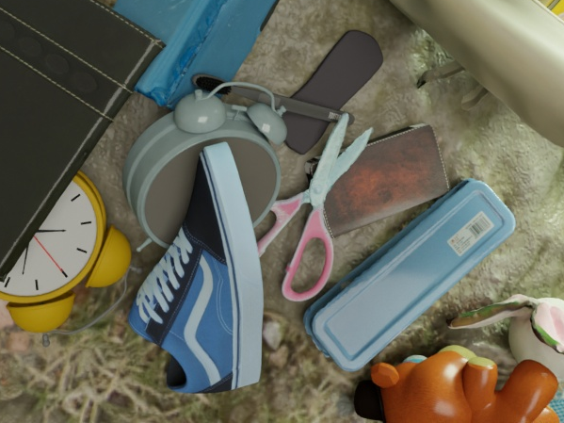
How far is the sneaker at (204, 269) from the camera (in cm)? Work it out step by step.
Edge pixels: (212, 144), (210, 392)
Physical size across the view ≈ 19.0 cm
Size in the image = √((212 − 210)² + (392 − 144)²) = 248 px
Focal length ≈ 860 px
Distance = focal length × physical size ÷ size in the image = 860 × 19.0 ÷ 248 = 65.9 cm
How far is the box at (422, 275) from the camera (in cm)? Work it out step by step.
Edge pixels: (320, 351), (497, 195)
Physical size across the view ≈ 21.3 cm
Size in the image = √((497 − 320)² + (351 − 195)²) = 236 px
Distance = focal length × physical size ÷ size in the image = 860 × 21.3 ÷ 236 = 77.6 cm
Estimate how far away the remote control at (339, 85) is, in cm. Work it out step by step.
Edge pixels: (373, 37), (285, 144)
Physical size across the view ≈ 12.3 cm
Size in the image = √((373 − 285)² + (144 − 37)²) = 139 px
Distance = focal length × physical size ÷ size in the image = 860 × 12.3 ÷ 139 = 76.1 cm
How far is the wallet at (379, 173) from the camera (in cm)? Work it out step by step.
Edge pixels: (324, 206), (443, 161)
Physical size across the view ≈ 11.4 cm
Size in the image = √((443 − 324)² + (206 − 161)²) = 127 px
Distance = focal length × physical size ÷ size in the image = 860 × 11.4 ÷ 127 = 77.2 cm
